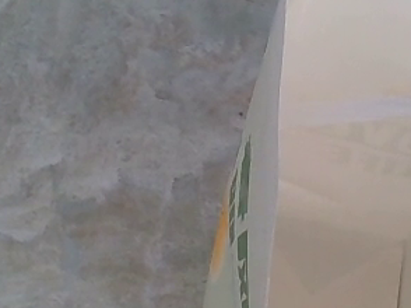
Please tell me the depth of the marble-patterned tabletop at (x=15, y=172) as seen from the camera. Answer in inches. 13.4 in.
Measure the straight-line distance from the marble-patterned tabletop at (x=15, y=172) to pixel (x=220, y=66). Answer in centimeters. 15.3 cm.
